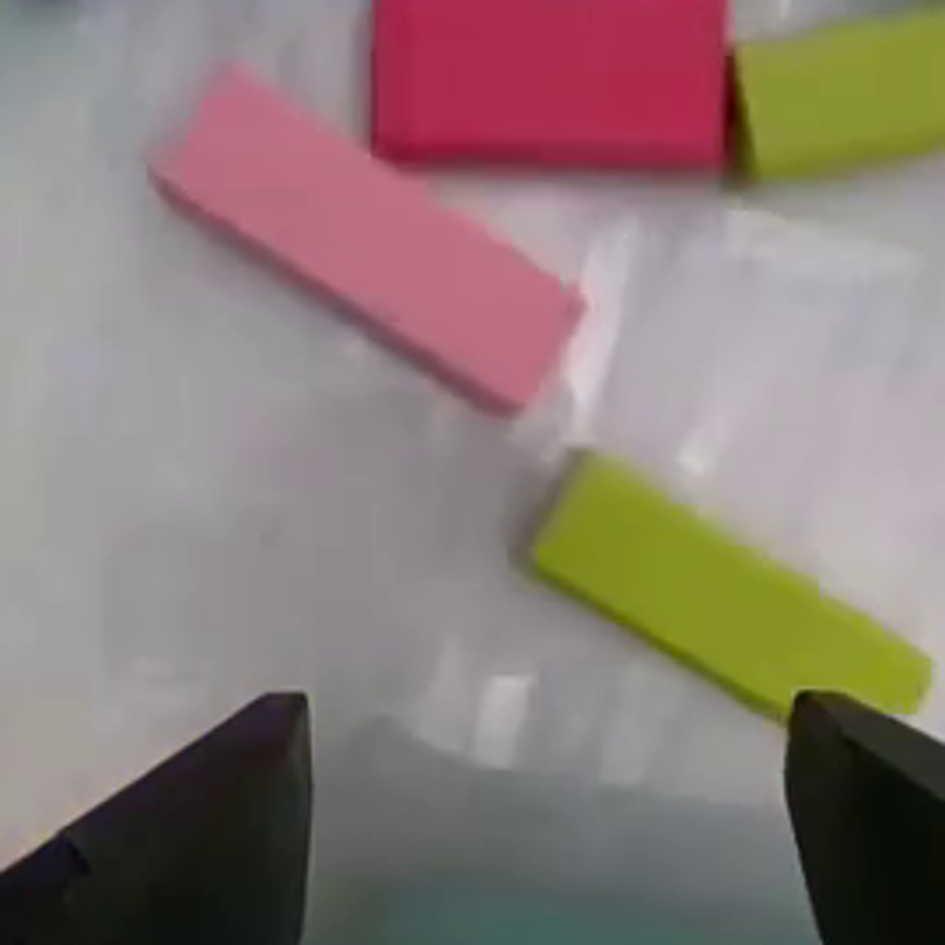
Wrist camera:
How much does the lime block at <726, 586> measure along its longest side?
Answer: 7.4 centimetres.
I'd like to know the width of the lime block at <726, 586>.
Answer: 2.4 centimetres.
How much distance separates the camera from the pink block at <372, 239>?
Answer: 19.5 centimetres.
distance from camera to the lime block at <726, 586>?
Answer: 20.2 centimetres.
